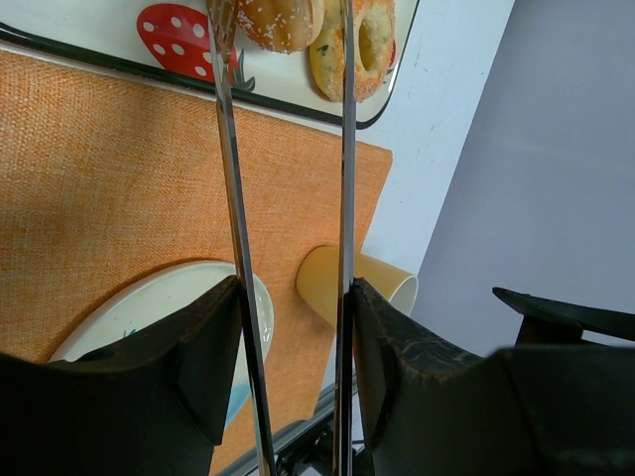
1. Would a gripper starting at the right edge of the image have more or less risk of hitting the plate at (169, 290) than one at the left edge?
less
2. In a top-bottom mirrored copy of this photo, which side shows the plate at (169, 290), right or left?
left
